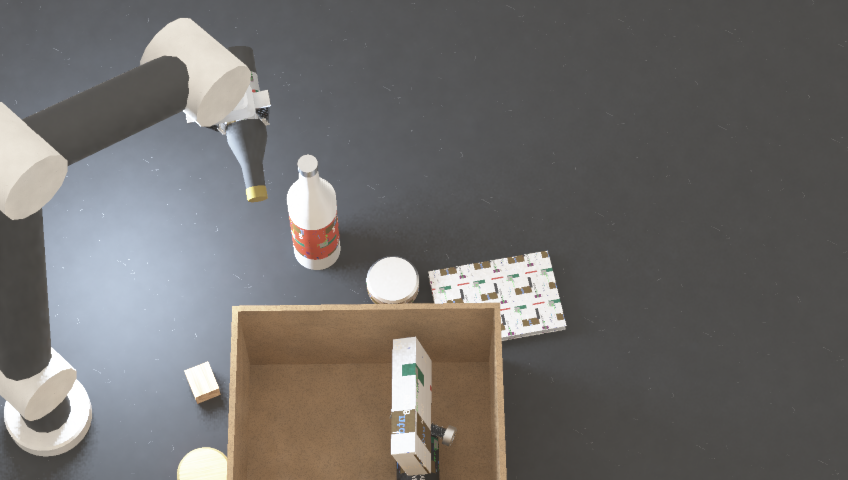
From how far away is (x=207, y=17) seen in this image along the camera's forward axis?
3.192 metres

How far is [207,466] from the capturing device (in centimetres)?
280.1

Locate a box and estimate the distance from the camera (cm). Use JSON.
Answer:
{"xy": [411, 406], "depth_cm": 268.9}

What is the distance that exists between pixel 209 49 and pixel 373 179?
69.8cm

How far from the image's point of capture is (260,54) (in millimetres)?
3160

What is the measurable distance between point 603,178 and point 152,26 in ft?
2.728

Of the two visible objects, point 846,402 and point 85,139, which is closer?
point 85,139

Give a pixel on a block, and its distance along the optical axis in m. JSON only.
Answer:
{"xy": [202, 382], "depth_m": 2.867}

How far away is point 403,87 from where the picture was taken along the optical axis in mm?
3133

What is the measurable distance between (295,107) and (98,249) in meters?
0.415

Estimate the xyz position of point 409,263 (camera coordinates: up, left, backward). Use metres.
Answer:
(-0.038, 0.023, -2.950)

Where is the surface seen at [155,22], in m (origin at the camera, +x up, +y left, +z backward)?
(0.381, 0.470, -3.187)

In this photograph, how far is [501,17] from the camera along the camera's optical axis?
3.194 m

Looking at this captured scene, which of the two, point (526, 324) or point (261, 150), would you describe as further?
point (526, 324)

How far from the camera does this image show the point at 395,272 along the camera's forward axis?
2943 millimetres

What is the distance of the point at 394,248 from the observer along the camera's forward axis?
3.001 metres

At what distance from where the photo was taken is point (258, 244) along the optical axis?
3.003 meters

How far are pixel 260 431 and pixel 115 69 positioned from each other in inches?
28.19
